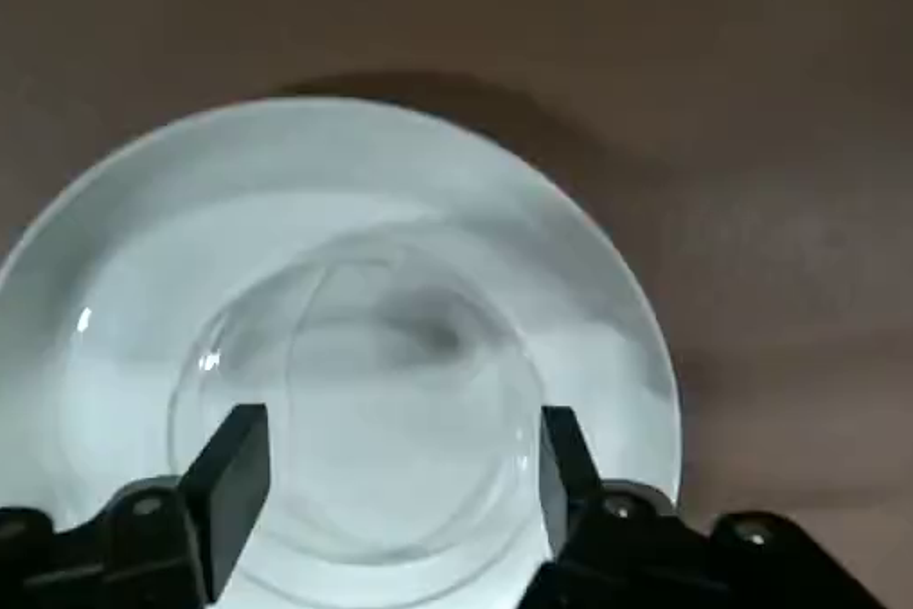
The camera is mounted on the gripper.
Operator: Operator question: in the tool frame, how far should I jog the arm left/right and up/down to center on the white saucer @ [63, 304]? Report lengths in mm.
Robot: left 93, then up 21
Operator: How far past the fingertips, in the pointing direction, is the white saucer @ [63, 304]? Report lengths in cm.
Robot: 2.9
